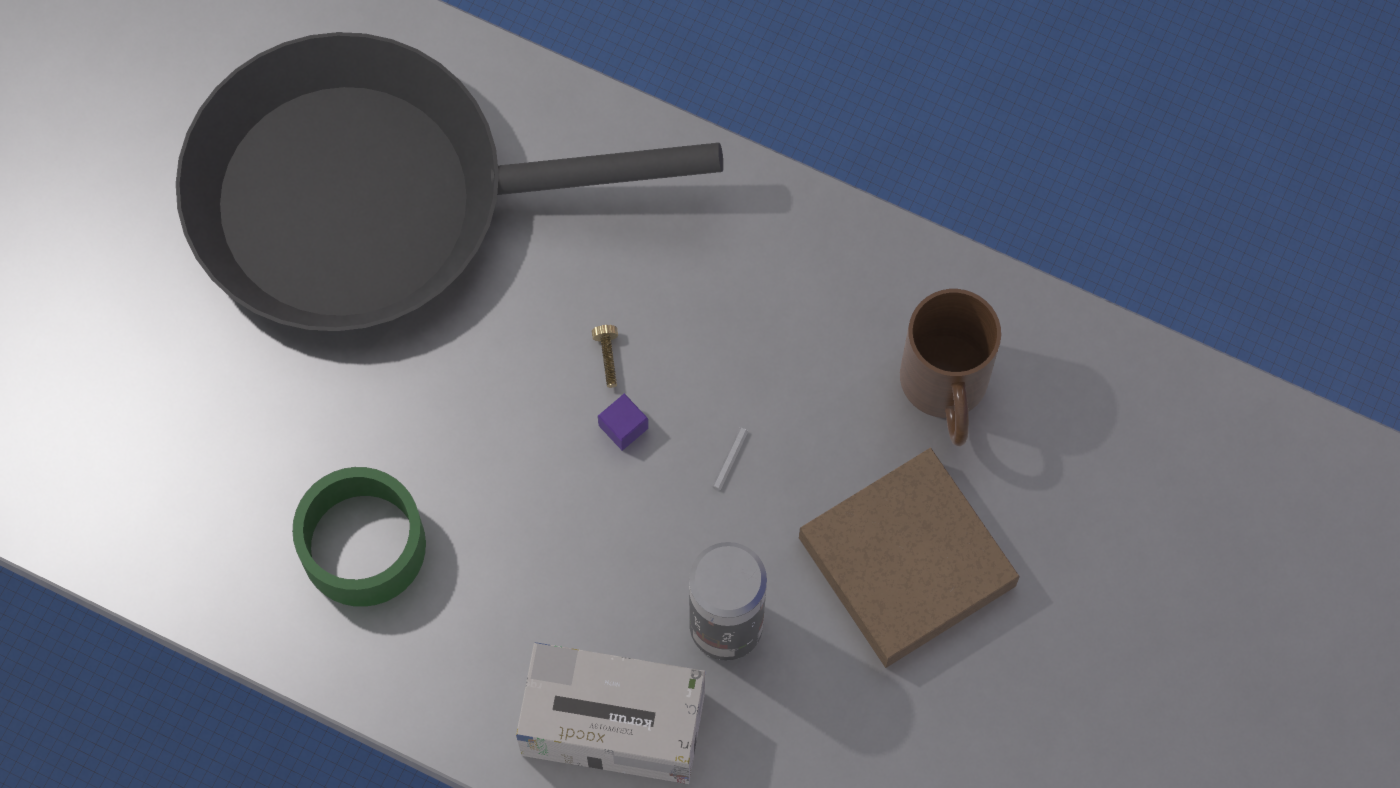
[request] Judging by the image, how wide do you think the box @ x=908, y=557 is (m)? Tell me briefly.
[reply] Close to 0.12 m.
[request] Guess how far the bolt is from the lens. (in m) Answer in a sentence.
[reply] It's 2.23 m away.
